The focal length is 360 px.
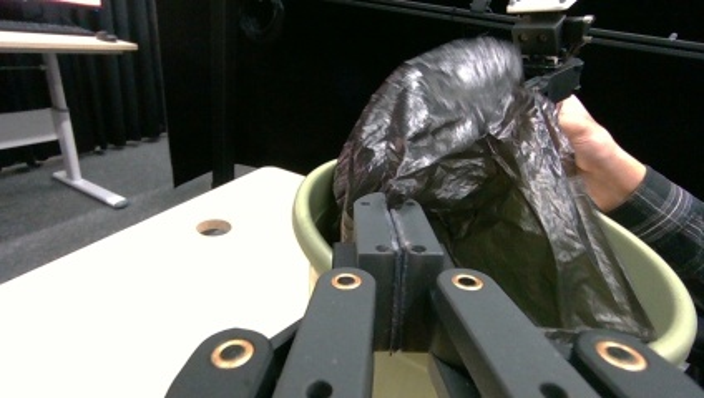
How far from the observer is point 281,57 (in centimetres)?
152.5

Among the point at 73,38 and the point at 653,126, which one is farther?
the point at 73,38

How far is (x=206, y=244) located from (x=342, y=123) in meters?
1.130

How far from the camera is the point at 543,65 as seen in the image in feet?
1.068

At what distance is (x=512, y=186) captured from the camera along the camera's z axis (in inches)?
5.12

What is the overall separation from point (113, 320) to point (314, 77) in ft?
4.316

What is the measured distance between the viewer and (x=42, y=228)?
146.0 cm

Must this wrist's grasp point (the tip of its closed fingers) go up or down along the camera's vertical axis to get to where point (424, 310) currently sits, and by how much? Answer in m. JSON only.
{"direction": "down", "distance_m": 0.019}

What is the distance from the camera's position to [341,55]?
4.650 ft

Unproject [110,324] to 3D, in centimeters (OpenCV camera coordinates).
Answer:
(-23.1, 12.1, 34.3)

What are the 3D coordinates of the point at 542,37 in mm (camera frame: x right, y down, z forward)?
(172, -145, 320)

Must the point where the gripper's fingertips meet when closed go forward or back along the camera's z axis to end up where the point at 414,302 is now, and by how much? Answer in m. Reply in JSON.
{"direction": "back", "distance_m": 0.030}

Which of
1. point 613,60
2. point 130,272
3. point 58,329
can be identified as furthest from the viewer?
point 613,60

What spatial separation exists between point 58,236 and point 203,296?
144.1cm

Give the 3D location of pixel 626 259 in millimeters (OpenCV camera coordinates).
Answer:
(169, 38, 218)

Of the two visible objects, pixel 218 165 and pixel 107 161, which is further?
pixel 107 161

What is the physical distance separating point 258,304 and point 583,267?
1.128 ft

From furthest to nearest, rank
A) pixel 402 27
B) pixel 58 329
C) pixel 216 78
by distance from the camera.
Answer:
pixel 216 78 → pixel 402 27 → pixel 58 329

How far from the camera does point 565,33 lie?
1.040 ft

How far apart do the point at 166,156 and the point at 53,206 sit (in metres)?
0.743

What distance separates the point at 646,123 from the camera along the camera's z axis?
42.71 inches

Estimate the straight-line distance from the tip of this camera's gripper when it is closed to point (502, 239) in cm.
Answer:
5.1

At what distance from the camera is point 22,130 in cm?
165.8

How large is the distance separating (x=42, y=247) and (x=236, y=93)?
982mm

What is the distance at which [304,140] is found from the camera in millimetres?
1645

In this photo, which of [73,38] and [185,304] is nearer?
[185,304]

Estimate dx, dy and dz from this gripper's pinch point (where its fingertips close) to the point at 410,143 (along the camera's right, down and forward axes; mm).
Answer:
(11, -26, 17)
